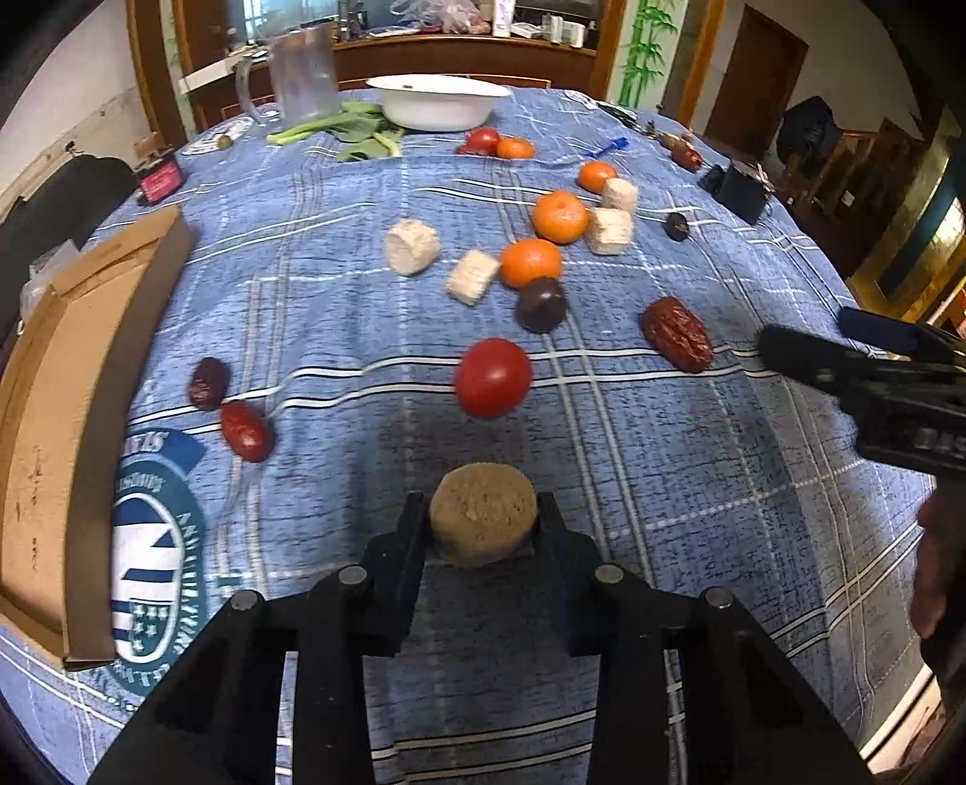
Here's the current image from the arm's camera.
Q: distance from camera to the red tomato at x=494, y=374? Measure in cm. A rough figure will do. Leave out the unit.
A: 14
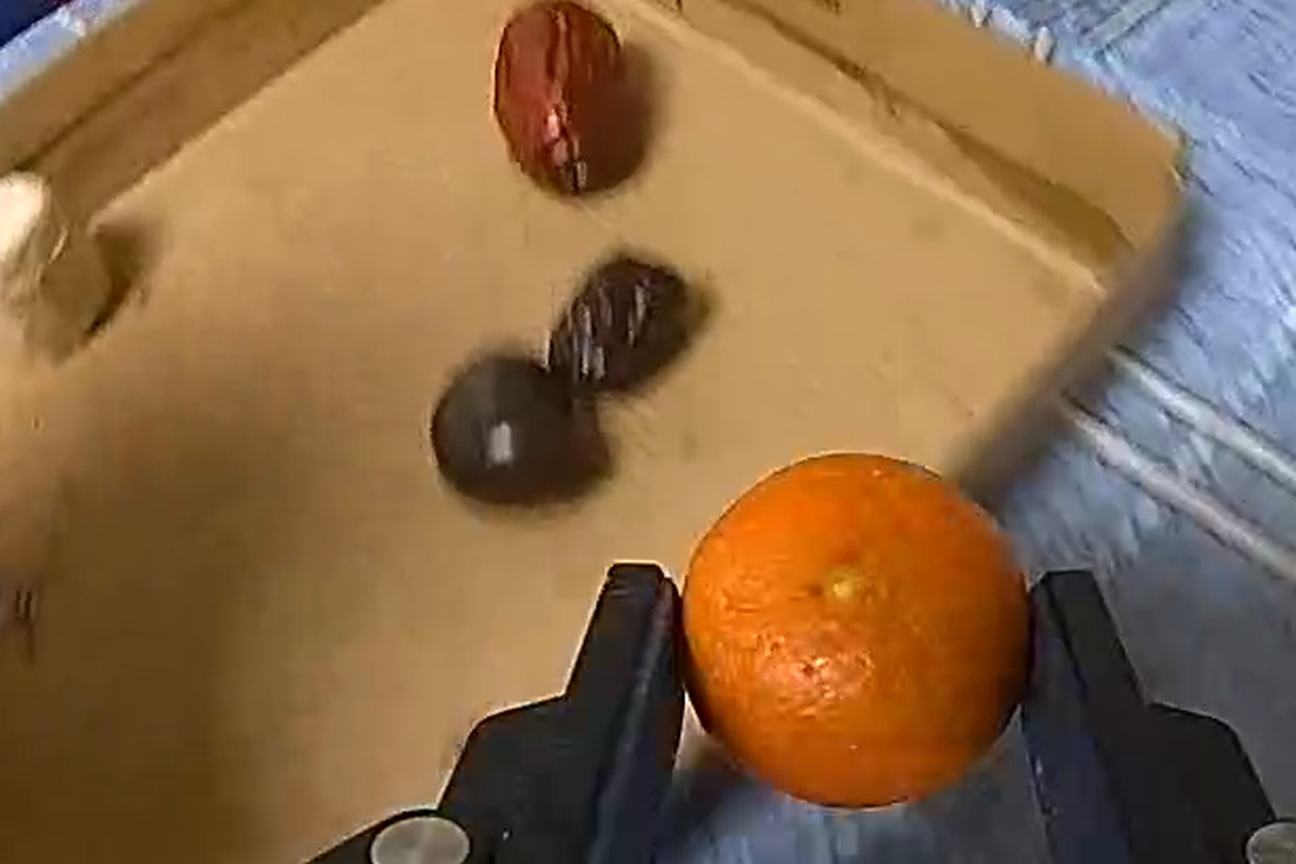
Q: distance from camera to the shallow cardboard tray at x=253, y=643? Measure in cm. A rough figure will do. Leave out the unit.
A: 20
